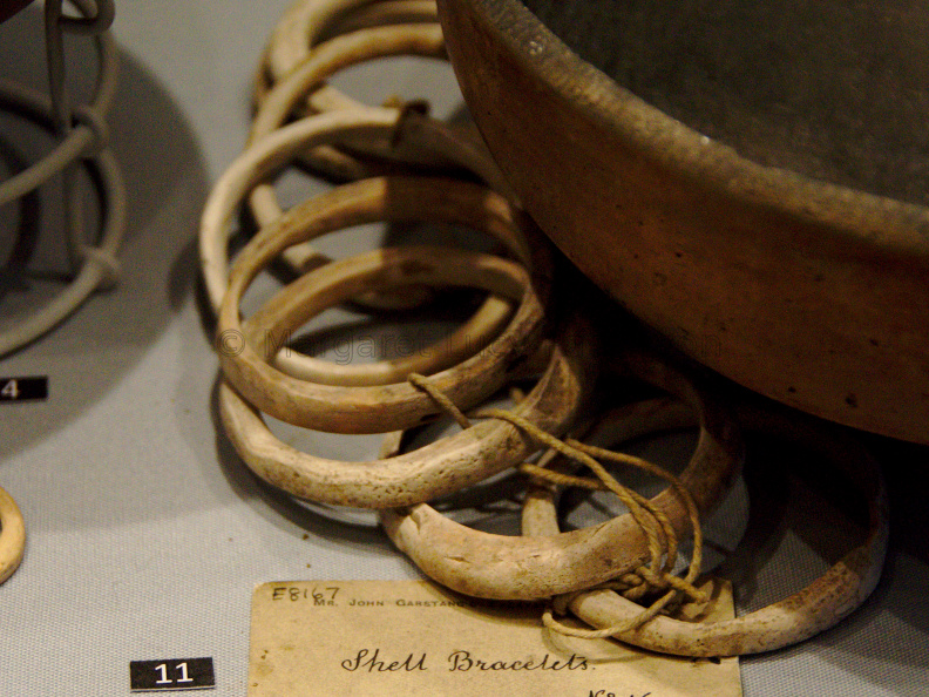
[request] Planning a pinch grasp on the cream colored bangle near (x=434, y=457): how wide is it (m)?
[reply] 0.063 meters.
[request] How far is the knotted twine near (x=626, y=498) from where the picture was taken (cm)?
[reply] 30.0 centimeters.
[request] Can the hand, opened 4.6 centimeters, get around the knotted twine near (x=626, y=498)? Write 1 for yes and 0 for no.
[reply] 1
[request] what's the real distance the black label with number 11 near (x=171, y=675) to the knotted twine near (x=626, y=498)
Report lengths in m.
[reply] 0.090 meters.
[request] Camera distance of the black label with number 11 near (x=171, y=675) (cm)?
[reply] 30.4 centimeters.
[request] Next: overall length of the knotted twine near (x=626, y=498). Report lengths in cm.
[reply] 6.6 centimeters.
